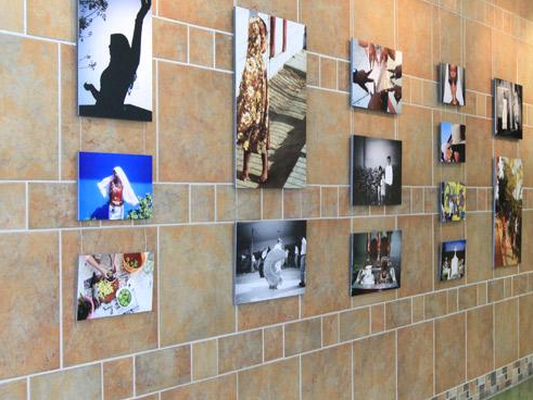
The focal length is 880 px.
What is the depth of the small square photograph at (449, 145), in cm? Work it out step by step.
Edges: (451, 121), (451, 164)
Physical size ≈ 32.0 cm
Size in the image = 164 − 121 = 43 px
Depth = focal length × physical size ÷ size in the image = 880 × 32.0 ÷ 43 = 654.9 cm
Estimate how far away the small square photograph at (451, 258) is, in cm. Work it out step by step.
Edges: (452, 240), (451, 280)
Physical size ≈ 30.6 cm
Size in the image = √((452 − 451)² + (280 − 240)²) = 40 px
Depth = focal length × physical size ÷ size in the image = 880 × 30.6 ÷ 40 = 673.2 cm
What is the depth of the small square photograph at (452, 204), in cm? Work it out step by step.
Edges: (452, 181), (452, 222)
Physical size ≈ 30.7 cm
Size in the image = 222 − 181 = 41 px
Depth = focal length × physical size ÷ size in the image = 880 × 30.7 ÷ 41 = 658.9 cm
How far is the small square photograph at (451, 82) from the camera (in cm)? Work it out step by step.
Edges: (451, 63), (452, 106)
Physical size ≈ 32.5 cm
Size in the image = √((452 − 451)² + (106 − 63)²) = 43 px
Depth = focal length × physical size ÷ size in the image = 880 × 32.5 ÷ 43 = 665.1 cm
